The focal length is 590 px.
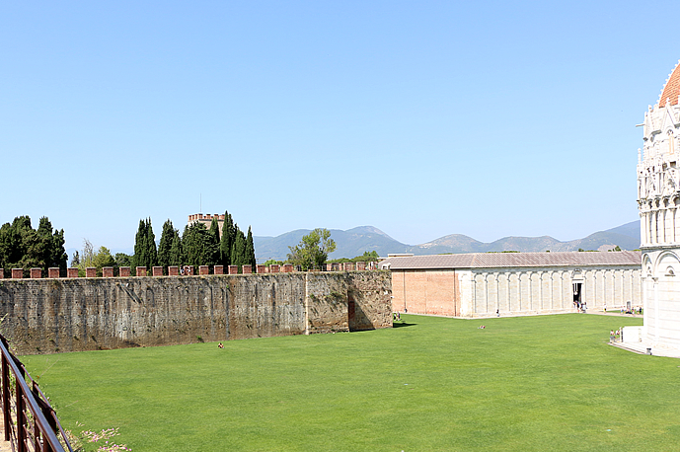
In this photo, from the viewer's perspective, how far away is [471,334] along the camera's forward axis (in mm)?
38806

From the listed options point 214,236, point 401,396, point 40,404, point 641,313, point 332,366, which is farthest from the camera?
point 214,236

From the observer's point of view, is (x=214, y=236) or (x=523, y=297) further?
(x=214, y=236)

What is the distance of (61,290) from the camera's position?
3132 centimetres

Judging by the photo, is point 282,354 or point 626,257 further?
point 626,257

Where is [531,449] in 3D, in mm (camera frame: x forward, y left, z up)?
(14154, -4562, -5348)

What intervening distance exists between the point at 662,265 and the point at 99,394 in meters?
27.6

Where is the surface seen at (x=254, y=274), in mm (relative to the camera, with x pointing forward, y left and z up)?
(37850, 5591, -3182)

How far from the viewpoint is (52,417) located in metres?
4.74

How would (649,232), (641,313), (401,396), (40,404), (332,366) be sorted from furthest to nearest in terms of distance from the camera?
(641,313)
(649,232)
(332,366)
(401,396)
(40,404)

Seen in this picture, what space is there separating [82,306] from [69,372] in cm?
792

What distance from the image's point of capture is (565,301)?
55.3m

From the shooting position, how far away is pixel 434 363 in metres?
26.9

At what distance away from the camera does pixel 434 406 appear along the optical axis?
727 inches

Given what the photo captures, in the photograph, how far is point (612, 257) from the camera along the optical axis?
5822cm

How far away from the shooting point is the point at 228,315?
36657 millimetres

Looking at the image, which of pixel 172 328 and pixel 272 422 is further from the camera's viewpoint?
pixel 172 328

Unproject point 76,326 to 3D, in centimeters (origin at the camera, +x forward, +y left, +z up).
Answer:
(3153, 1457, -554)

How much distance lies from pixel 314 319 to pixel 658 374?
21.4m

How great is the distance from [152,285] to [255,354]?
827 centimetres

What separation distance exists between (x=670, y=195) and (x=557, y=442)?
812 inches

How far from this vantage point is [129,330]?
109 ft

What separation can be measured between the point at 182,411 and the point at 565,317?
3992cm
